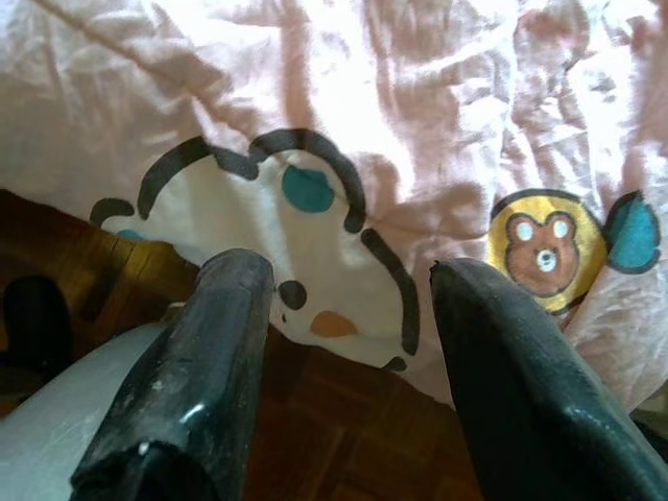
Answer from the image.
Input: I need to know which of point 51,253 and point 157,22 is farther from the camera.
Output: Point 51,253.
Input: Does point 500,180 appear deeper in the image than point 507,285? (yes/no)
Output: Yes.
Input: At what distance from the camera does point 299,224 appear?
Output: About 20.5 centimetres.
